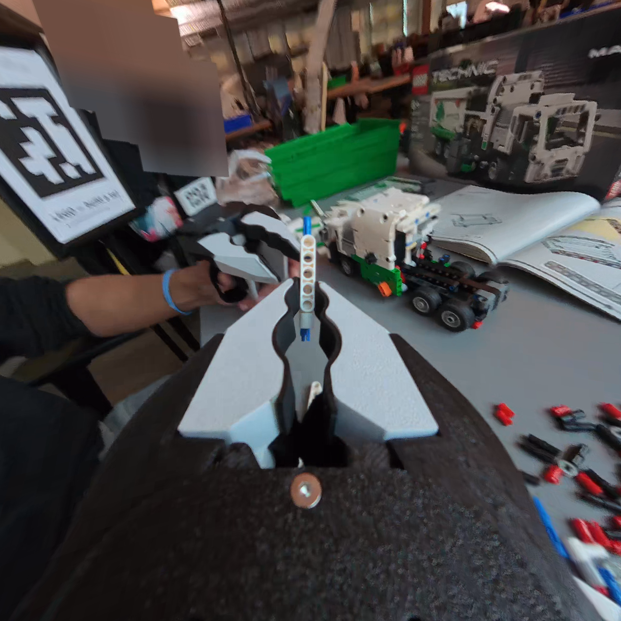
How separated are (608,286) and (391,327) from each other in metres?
0.195

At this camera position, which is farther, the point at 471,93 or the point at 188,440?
the point at 471,93

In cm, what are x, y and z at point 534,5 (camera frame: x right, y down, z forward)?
(328.4, -446.3, 381.4)

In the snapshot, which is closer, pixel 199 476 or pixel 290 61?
pixel 199 476

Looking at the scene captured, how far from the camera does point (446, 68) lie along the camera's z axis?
43.0 centimetres

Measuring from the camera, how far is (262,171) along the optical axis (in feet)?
1.955

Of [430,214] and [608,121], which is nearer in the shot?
[430,214]

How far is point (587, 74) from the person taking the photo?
298 millimetres

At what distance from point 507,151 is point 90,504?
0.569m

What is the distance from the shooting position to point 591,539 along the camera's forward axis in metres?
0.130

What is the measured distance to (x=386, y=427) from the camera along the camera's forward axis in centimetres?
6.4

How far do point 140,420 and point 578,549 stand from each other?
20.5cm

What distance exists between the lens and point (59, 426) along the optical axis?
32.3cm

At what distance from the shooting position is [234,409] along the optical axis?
0.069 meters

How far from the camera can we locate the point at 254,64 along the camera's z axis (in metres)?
4.917

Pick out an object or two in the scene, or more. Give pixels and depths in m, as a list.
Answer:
- green bin (336, 161): 0.564 m
- short white beam (307, 265): 0.133 m
- grey table (504, 353): 0.221 m
- long white beam (314, 391): 0.229 m
- open booklet (520, 218): 0.330 m

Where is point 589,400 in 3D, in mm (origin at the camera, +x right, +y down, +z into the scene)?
(193, 62, 180)

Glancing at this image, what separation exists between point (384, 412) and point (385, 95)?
6.337 m
